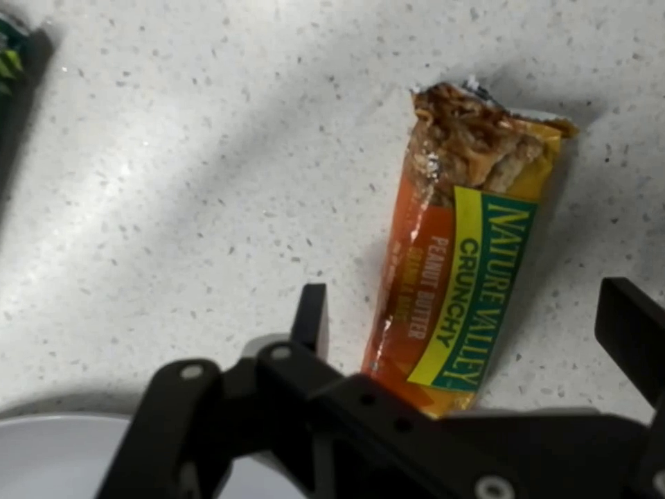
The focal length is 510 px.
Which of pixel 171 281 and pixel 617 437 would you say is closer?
pixel 617 437

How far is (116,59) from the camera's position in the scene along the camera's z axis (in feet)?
0.560

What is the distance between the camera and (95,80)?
0.174m

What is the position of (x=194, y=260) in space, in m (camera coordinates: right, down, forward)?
(-0.050, 0.004, 0.190)

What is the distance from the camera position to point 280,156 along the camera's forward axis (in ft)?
0.569

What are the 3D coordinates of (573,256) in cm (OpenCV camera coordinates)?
(8.4, 0.3, 17.1)

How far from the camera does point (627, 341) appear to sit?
135 mm

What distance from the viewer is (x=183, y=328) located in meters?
0.200

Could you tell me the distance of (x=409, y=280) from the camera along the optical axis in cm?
15.5

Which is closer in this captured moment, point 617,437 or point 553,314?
point 617,437

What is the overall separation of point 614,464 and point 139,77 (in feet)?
0.557

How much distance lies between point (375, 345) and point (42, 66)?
5.67 inches

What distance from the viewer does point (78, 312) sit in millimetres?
203

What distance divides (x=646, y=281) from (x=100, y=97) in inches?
7.79

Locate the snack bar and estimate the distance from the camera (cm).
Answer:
(452,277), 15.3 cm

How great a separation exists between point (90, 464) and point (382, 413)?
0.605ft

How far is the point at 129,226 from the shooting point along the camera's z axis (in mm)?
189

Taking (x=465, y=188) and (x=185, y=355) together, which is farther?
(x=185, y=355)
